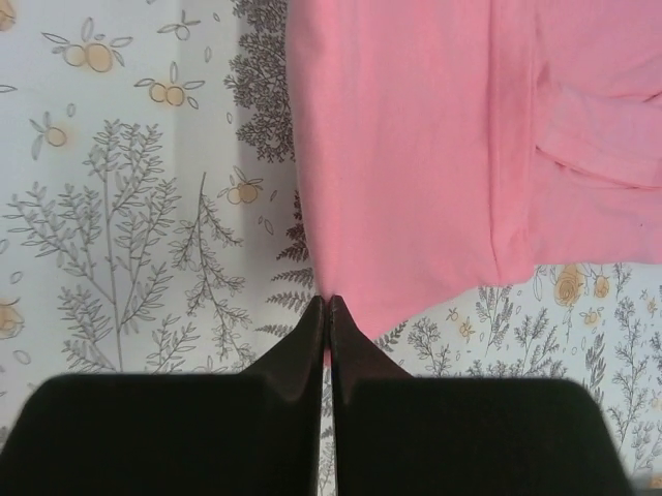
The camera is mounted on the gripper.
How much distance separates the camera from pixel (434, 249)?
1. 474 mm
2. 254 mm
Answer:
2. 254 mm
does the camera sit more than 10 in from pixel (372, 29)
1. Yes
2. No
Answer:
2. No
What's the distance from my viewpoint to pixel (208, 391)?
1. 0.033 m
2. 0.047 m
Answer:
1. 0.033 m
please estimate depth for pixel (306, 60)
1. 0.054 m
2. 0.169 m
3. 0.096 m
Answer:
2. 0.169 m
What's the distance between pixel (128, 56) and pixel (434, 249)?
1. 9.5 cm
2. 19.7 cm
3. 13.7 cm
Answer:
2. 19.7 cm
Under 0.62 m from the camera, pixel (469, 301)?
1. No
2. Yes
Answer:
2. Yes
